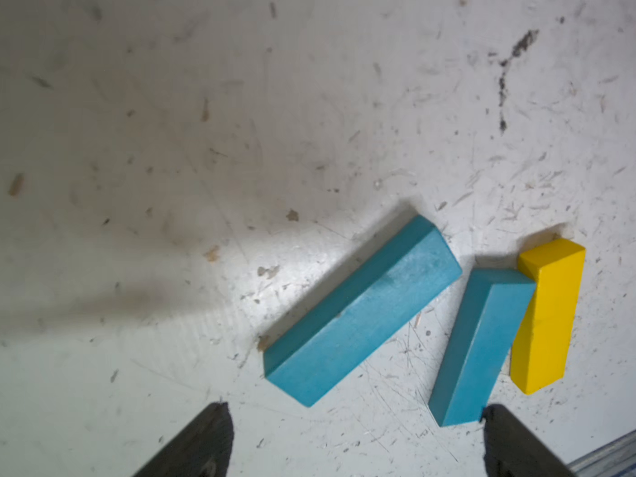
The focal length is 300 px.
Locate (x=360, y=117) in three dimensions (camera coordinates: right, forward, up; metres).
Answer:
(0.016, 0.110, 0.041)

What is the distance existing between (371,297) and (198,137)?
82 millimetres

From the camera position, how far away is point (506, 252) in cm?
14.8

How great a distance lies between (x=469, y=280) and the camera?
0.487 feet

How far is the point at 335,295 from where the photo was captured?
13.2cm

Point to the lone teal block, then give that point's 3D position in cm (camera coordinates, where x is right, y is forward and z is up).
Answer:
(361, 311), at (1.9, 12.5, -2.8)

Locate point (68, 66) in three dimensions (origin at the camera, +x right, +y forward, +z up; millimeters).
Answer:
(-66, 92, 43)

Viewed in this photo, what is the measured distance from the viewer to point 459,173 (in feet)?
0.41

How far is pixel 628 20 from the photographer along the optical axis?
114mm

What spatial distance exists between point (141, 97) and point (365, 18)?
0.236ft

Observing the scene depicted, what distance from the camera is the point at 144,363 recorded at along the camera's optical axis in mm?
128

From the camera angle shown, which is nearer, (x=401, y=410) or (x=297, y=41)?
(x=297, y=41)

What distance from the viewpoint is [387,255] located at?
126 mm

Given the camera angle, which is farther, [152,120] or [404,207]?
[404,207]

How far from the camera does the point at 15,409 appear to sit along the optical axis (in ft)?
0.41

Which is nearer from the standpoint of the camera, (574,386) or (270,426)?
(270,426)

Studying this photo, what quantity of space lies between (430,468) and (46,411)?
0.714ft

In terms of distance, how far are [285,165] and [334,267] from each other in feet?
0.15
